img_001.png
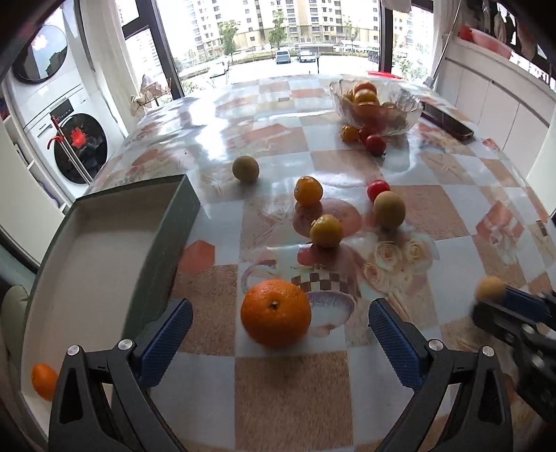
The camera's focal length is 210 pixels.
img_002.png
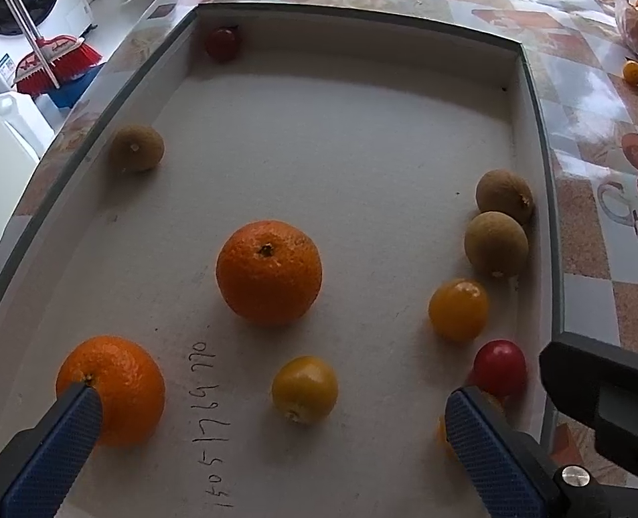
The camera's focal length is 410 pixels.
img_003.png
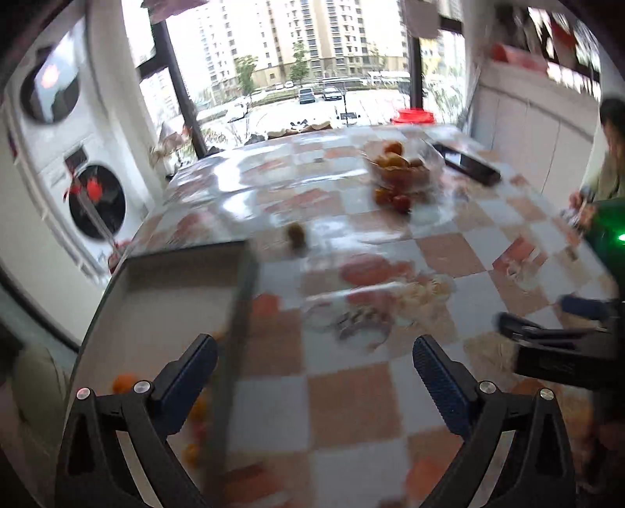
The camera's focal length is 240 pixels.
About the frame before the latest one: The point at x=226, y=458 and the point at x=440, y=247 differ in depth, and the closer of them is the point at x=226, y=458.
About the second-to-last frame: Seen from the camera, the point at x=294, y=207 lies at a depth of 18.6 centimeters.
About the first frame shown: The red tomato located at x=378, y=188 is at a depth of 15.4 centimeters.
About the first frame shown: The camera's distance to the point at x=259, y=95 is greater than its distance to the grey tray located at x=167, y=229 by 22.4 centimeters.
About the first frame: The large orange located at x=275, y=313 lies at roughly 9.8 centimeters from the camera.
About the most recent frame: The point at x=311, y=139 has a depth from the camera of 53.2 centimeters.
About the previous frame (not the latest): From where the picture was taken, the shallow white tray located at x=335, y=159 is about 19.9 centimeters away.
